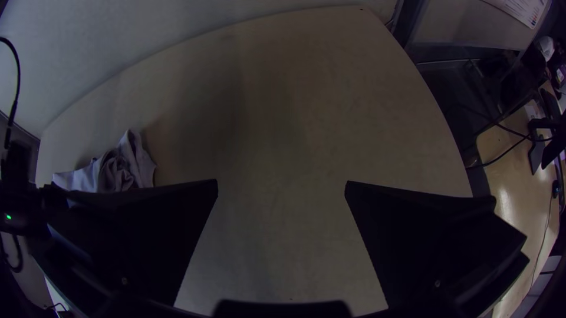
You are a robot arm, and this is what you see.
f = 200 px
* **camera depth of the spot at pixel x=345, y=103:** 26 cm.
* **3D dist the spot at pixel x=219, y=95 to the spot at pixel x=264, y=297:** 28 cm.
* **distance camera to the spot at pixel x=335, y=155:** 24 cm.
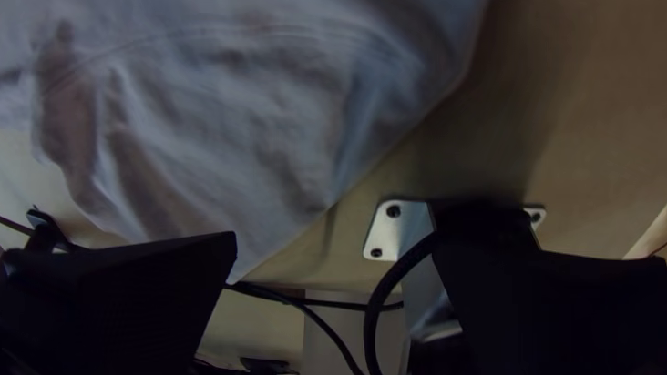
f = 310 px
* **camera depth of the spot at pixel x=454, y=45:** 9 cm.
* **3D dist the spot at pixel x=450, y=244 to the spot at pixel x=341, y=258:** 11 cm.
* **distance camera to the spot at pixel x=170, y=47:** 10 cm.
